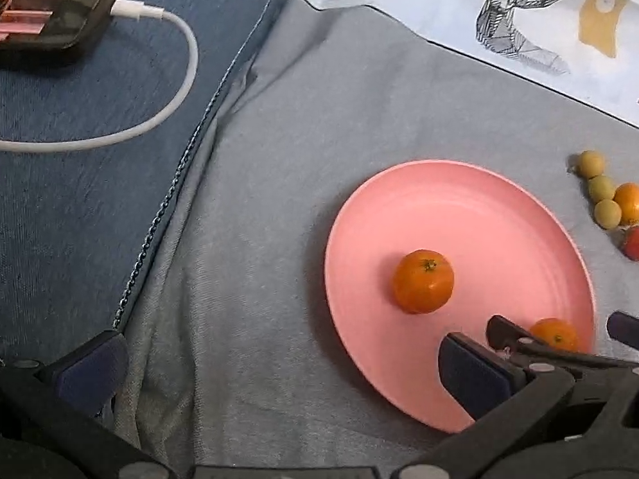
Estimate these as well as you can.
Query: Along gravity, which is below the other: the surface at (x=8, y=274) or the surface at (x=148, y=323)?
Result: The surface at (x=148, y=323)
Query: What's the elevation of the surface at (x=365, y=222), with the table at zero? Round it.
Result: 0 centimeters
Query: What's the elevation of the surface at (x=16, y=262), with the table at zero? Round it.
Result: 11 centimeters
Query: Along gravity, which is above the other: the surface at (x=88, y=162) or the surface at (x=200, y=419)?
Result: The surface at (x=88, y=162)
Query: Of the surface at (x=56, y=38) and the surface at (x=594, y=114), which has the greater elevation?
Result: The surface at (x=56, y=38)
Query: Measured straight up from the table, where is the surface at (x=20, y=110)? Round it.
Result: 14 centimeters
